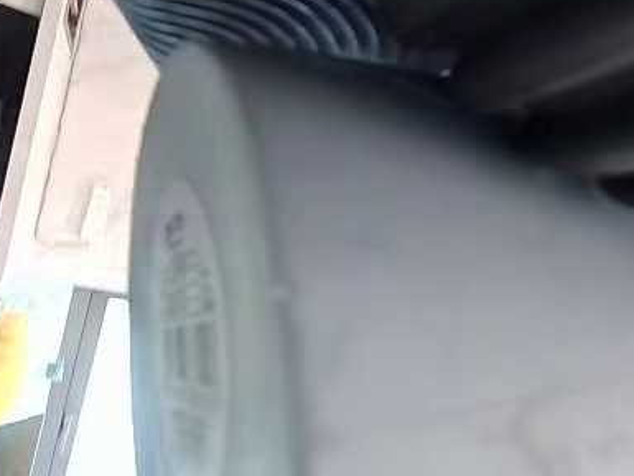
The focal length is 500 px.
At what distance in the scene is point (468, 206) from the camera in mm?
57

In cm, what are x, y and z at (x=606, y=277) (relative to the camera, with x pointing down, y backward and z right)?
(0.5, -5.9, 3.6)

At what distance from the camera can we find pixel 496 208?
2.28 inches

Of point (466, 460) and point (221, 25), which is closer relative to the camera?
point (466, 460)

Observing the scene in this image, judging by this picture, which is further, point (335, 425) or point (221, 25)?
point (221, 25)

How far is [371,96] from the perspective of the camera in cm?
6.1

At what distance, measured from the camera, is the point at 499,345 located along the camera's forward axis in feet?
0.180

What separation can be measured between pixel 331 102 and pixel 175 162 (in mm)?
27

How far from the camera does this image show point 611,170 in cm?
5.8

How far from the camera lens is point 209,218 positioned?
0.064 meters

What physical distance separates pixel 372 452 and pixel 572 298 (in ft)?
0.096

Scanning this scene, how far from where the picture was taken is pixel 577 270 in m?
0.058

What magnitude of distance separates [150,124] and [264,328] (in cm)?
5.0

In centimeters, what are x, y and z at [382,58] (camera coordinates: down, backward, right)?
(-2.6, -7.0, 1.0)

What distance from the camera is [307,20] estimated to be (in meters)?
0.073

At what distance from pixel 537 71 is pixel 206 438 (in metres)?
0.062

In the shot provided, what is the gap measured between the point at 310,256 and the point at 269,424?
18 millimetres

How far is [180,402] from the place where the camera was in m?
0.078

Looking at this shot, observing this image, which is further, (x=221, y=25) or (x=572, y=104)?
(x=221, y=25)

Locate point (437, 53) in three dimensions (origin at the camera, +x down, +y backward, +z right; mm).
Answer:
(-26, -67, 17)
